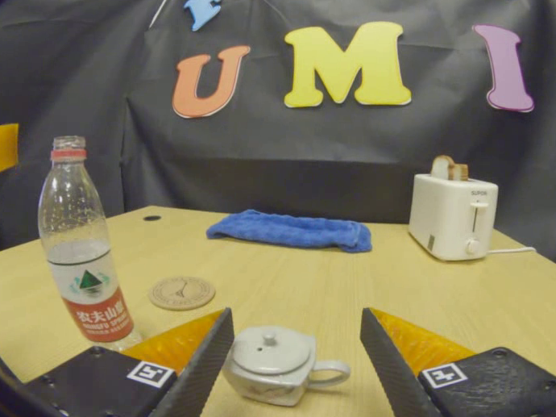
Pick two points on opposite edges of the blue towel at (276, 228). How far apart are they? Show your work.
Actual size ≈ 35.0 cm
Opposite edges: (217, 222), (370, 238)
Size in the image = sqrt((370 - 217)^2 + (238 - 222)^2) = 154 px
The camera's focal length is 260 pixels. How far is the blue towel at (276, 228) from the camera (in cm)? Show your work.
Depth = focal length * actual size / size in the image = 260 * 35.0 / 154 = 59.1 cm
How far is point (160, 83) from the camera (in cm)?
82.8
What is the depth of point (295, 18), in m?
0.662
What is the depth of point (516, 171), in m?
0.497
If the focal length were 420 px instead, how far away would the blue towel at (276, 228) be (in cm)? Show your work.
Depth = focal length * actual size / size in the image = 420 * 35.0 / 154 = 95.5 cm
